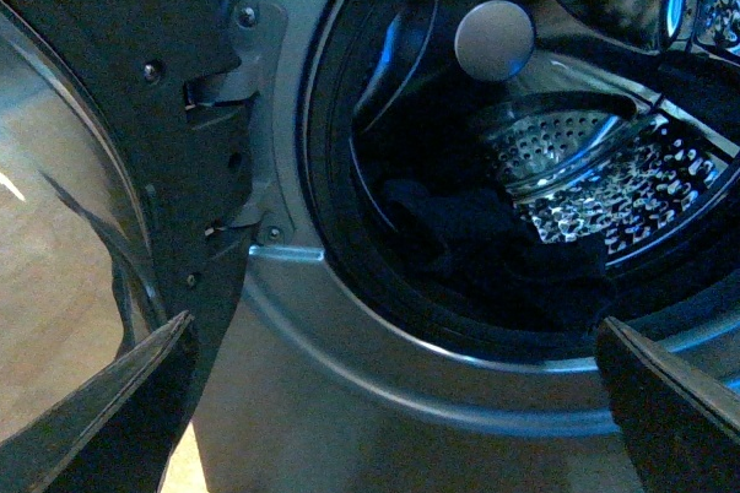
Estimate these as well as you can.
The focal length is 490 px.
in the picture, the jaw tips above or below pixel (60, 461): Above
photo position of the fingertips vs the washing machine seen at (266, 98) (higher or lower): Lower
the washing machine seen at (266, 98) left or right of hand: Left
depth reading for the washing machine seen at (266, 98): 298mm
